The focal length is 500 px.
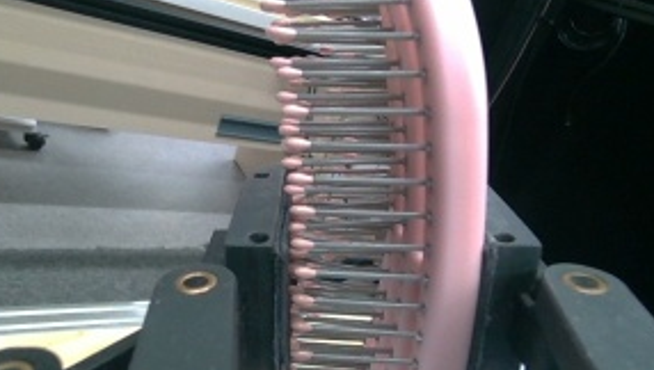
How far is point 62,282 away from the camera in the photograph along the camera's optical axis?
3.847ft

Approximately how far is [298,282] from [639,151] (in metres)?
1.303

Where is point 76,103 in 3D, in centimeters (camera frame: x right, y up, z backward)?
(-60.9, 19.7, -117.6)

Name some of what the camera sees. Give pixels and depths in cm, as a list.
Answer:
- brush [444,165]: 7.8 cm

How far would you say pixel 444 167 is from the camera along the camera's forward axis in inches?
3.07

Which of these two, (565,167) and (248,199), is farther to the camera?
(565,167)

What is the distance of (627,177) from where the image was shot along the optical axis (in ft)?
3.915

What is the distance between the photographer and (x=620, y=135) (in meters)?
1.215

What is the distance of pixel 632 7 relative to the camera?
1140mm

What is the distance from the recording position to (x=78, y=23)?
1.073 meters

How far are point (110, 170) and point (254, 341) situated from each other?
1.744 metres

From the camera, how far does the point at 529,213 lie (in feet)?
4.686

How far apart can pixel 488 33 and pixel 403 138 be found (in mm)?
1295

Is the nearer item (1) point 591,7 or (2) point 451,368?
(2) point 451,368

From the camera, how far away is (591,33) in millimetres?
1237

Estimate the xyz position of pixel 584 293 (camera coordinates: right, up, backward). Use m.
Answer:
(0.037, -0.015, -0.072)

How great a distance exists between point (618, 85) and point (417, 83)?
1.356 metres

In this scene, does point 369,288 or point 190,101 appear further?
point 190,101
